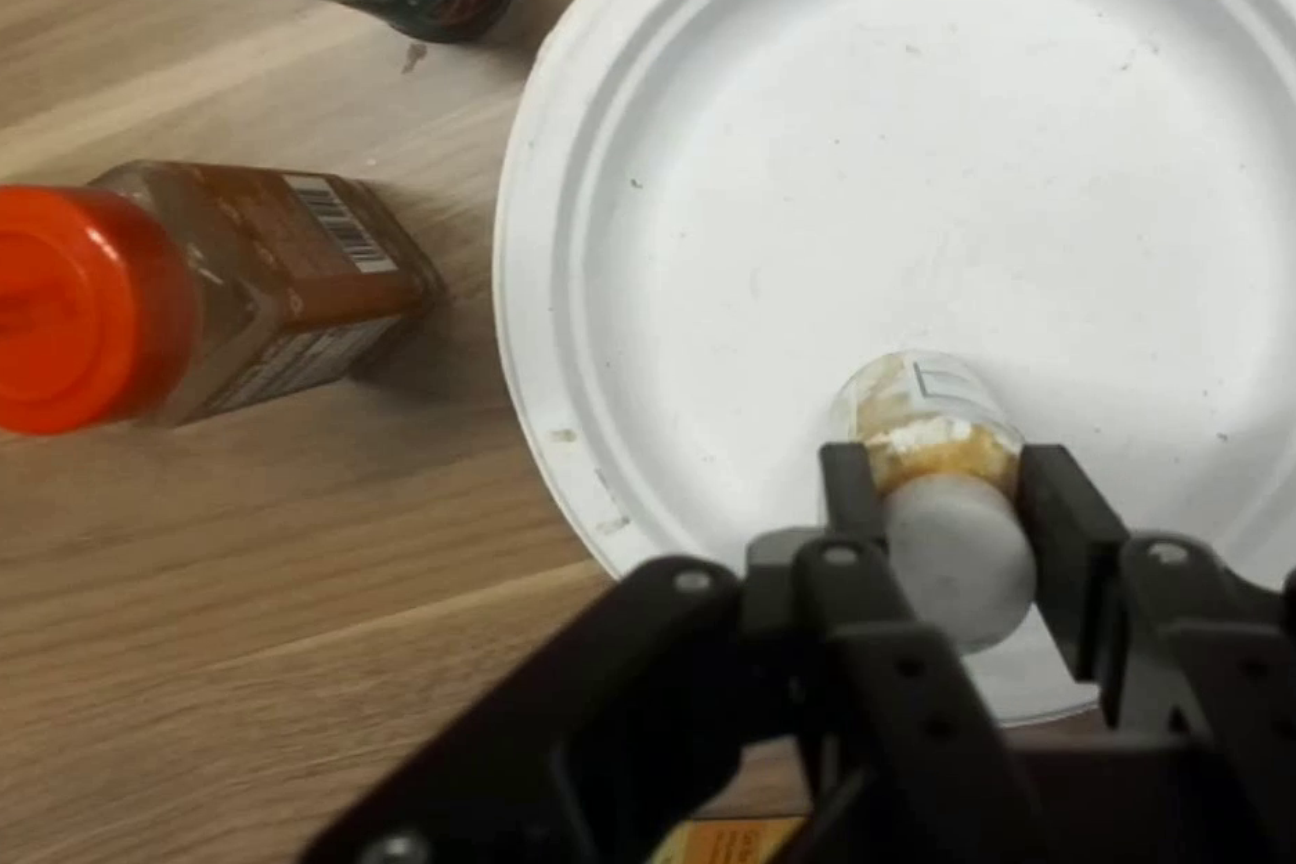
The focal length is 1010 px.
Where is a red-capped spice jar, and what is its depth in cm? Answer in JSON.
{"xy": [42, 311], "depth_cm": 17.2}
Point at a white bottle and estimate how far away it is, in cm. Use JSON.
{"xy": [938, 402], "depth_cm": 18.4}
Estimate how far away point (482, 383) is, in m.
0.278
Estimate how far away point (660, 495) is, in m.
0.264
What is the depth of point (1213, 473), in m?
0.248
